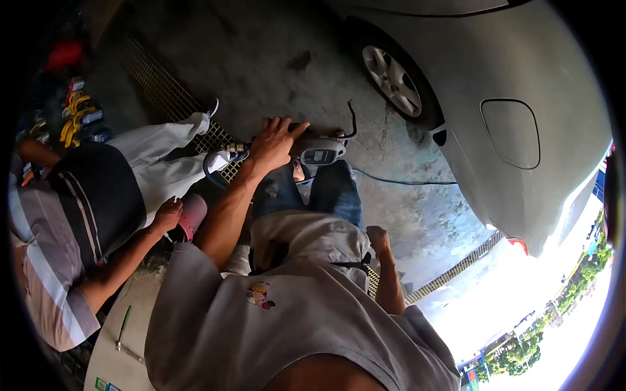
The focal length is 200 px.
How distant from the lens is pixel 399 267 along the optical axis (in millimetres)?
1871

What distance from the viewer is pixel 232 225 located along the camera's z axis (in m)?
0.365

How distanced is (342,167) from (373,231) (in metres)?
0.271

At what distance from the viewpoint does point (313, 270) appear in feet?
1.285

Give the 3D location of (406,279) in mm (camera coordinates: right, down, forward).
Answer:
(1054, 909, 1995)

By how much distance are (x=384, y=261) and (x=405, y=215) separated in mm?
1048

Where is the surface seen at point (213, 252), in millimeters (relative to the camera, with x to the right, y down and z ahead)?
(-184, 95, 327)

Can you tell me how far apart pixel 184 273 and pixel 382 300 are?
0.449 metres

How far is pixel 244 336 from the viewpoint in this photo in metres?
0.182

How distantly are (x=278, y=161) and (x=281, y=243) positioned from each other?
0.190 m

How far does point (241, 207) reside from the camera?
15.06 inches

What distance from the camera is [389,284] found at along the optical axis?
481 mm

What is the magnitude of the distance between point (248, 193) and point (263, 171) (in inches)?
2.14

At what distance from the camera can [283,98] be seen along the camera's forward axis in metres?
1.079

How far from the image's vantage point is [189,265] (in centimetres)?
25.3

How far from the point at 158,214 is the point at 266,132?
0.428 meters

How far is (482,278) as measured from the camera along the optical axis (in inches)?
77.61

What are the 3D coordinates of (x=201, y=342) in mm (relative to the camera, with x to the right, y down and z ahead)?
(-127, 160, 156)
